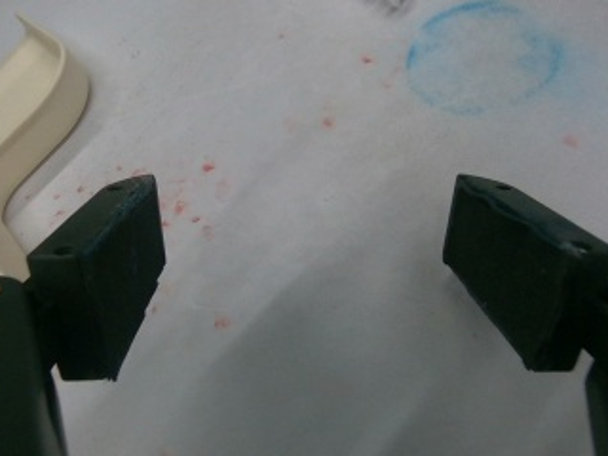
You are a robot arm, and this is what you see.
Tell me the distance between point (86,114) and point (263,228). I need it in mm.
115 millimeters

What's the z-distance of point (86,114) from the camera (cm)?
18.5 centimeters

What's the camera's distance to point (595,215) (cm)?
10.6 centimeters

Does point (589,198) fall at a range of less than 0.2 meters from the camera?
yes

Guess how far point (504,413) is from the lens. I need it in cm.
9.3 centimeters

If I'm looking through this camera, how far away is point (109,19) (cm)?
21.7 centimeters

